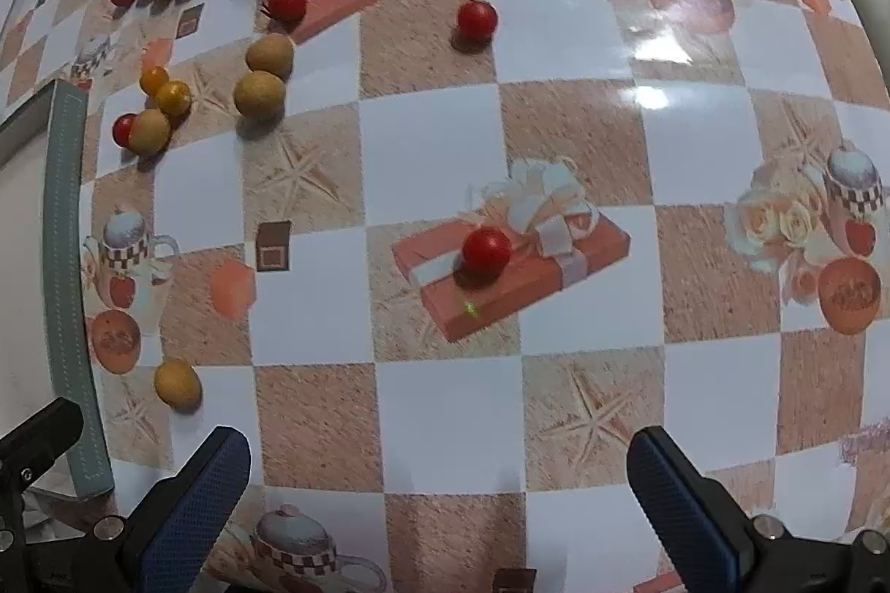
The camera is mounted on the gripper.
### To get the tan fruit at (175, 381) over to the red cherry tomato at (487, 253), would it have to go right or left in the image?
right

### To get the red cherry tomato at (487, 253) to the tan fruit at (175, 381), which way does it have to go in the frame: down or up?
down

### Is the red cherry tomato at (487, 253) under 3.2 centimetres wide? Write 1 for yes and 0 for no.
1

